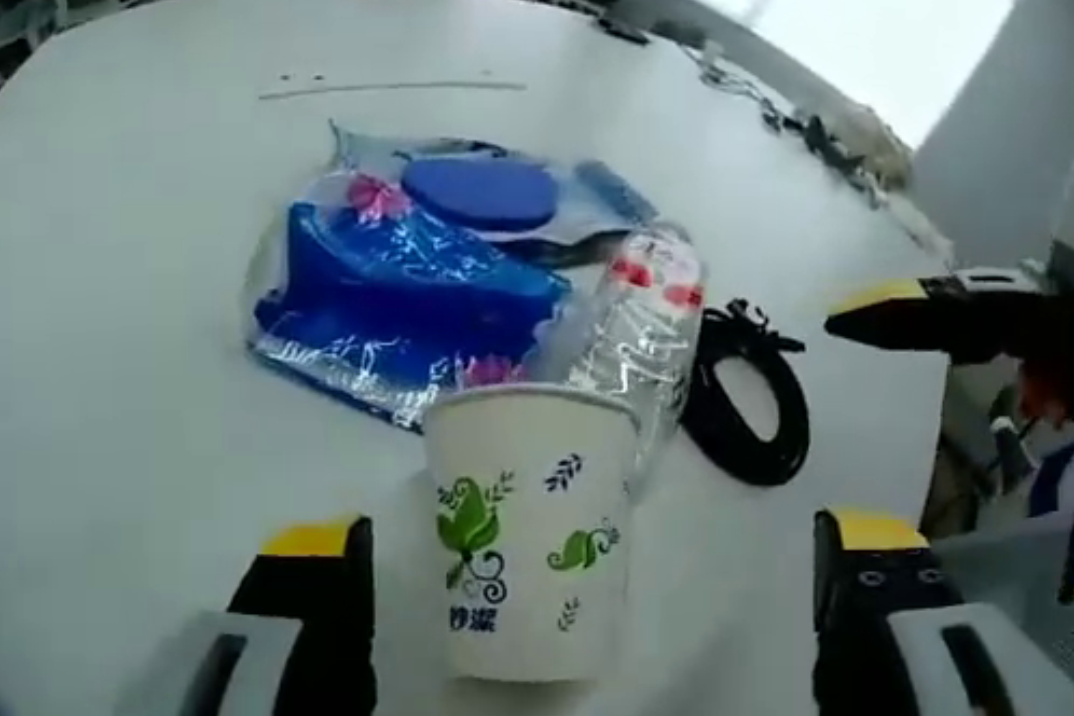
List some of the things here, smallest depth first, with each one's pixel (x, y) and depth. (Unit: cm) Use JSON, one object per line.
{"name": "white paper cup", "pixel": [529, 479], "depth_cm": 11.6}
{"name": "blue plastic package", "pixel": [378, 303], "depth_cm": 18.1}
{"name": "clear plastic bottle", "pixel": [632, 339], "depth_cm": 18.7}
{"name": "coiled black cable", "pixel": [708, 415], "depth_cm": 22.9}

